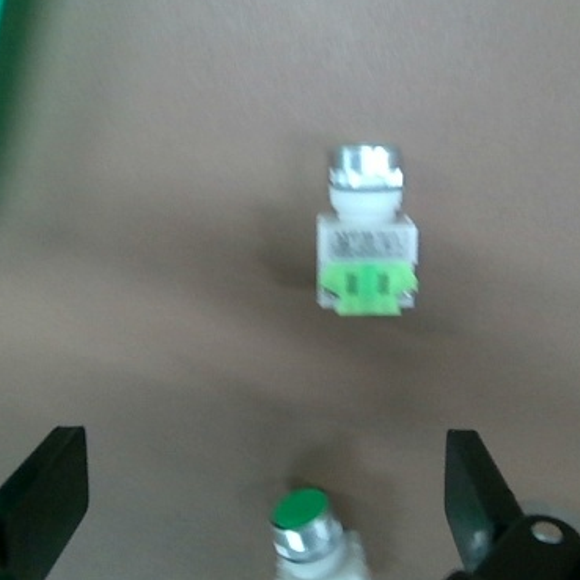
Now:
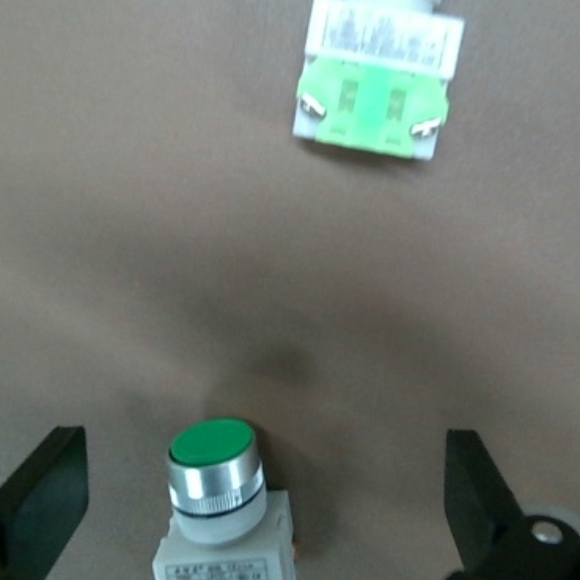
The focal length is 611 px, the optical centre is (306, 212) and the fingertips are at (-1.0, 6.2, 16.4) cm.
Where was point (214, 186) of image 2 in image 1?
[272, 340]
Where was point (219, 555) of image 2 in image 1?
out of view
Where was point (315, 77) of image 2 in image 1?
[329, 276]
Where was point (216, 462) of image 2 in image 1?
[304, 523]
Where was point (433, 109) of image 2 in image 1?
[407, 281]
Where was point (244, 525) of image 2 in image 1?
[333, 562]
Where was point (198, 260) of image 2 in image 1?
[270, 388]
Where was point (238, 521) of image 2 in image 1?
[330, 561]
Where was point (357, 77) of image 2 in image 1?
[355, 272]
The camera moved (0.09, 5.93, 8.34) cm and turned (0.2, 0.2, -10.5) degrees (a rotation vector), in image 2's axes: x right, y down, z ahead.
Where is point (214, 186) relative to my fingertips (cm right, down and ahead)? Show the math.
In image 1: (272, 340)
Lens distortion: small
Without the rotation = (272, 340) rotated by (-0.2, -0.2, 10.5) degrees = (247, 334)
Parallax in y = 334 - 186 = 148 px
Pixels from centre = 334 - 212 = 122 px
Depth = (focal length · move down - pixels from centre · move ahead) / parallax = (611 · 5.93 - 122 · 8.34) / 148 = (3623.23 - 1017.48) / 148 = 2605.75 / 148 = 17.6 cm
Right of the camera = (x - centre x) · depth / focal length = (214 - 306) · 17.6 / 611 = -2.7 cm
Down from the camera = (y - centre y) · depth / focal length = (186 - 212) · 17.6 / 611 = -0.7 cm
From the fingertips = (right, down, depth) - fingertips = (-2.7, -0.7, 17.6) - (-1.0, 6.2, 16.4) = (-1.7, -6.9, 1.2) cm
Between the fingers? no
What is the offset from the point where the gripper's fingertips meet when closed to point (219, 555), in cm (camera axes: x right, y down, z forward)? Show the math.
In image 1: out of view, so can't triangulate
Depth by eye ≈ 17.3 cm
Right of the camera = (x - centre x) · depth / focal length = (219 - 306) · 17.3 / 611 = -2.5 cm
Down from the camera = (y - centre y) · depth / focal length = (555 - 212) · 17.3 / 611 = 9.7 cm
From the fingertips = (right, down, depth) - fingertips = (-2.5, 9.7, 17.3) - (-1.0, 6.2, 16.4) = (-1.5, 3.5, 0.9) cm
Between the fingers? no
